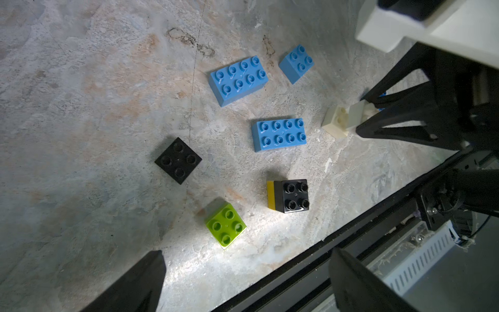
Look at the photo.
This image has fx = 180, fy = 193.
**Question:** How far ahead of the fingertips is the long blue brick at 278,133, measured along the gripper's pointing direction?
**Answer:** 13.7 centimeters.

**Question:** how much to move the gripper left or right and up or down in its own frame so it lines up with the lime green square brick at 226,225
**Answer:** 2.1 centimeters left and 4.9 centimeters down.

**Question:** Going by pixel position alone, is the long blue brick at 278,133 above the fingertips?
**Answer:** Yes.

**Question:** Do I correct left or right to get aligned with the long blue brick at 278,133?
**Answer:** Right.

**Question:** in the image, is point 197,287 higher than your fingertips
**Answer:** No.

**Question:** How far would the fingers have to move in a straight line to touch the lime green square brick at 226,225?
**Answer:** 8.6 centimeters.

